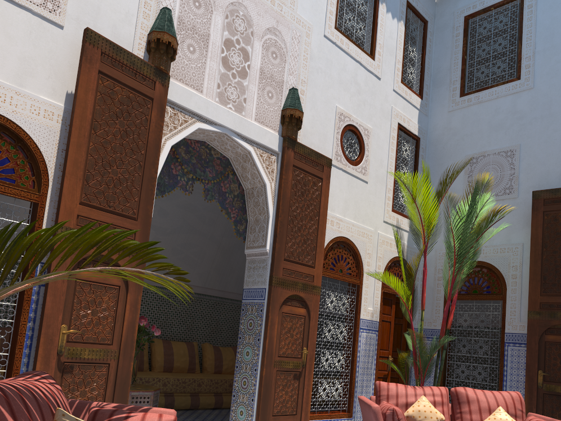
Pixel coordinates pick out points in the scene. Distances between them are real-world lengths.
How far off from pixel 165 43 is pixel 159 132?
0.56 m

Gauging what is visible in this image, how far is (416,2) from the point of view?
595cm

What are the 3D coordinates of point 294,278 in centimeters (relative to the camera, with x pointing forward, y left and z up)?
(394, -12, -55)

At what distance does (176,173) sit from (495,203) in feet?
10.7

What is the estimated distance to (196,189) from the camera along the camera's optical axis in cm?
630

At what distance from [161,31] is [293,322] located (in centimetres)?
225

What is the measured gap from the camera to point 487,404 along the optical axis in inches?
134

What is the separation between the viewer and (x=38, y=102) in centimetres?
280

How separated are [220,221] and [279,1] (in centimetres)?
296

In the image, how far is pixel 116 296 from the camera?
2867 millimetres

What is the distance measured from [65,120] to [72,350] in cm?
129

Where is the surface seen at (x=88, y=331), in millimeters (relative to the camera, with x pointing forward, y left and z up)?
(2703, 1078, -676)

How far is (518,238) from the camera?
15.8 feet

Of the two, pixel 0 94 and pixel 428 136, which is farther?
pixel 428 136

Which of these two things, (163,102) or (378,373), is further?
(378,373)

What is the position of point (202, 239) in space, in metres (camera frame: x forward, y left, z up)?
(6.26, 0.99, -0.37)

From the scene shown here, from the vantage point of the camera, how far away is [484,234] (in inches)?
181

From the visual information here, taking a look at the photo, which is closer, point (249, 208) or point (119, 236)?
point (119, 236)

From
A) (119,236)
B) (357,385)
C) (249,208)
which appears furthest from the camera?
(357,385)

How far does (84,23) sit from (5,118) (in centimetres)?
78

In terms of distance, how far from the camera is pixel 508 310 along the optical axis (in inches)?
183

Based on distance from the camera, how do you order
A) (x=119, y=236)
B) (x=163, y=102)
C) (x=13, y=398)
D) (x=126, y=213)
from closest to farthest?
(x=13, y=398) → (x=119, y=236) → (x=126, y=213) → (x=163, y=102)

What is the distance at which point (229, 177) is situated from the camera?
4.06 metres
